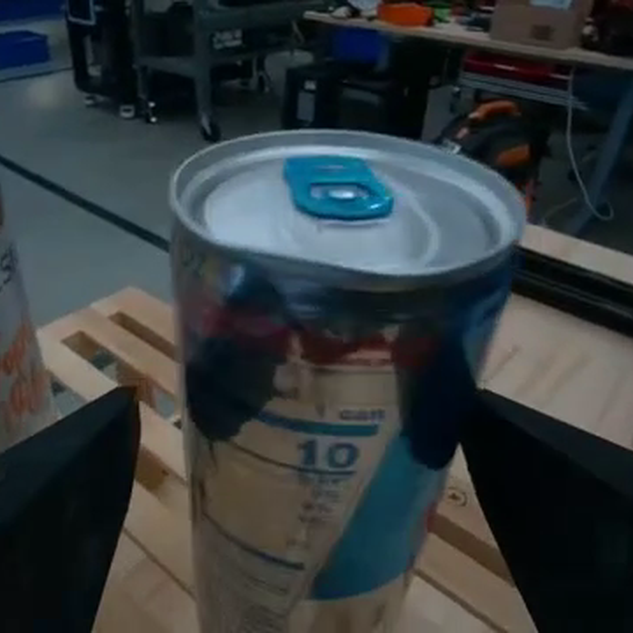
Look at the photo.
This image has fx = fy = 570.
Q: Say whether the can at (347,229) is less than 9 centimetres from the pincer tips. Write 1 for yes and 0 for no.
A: 1
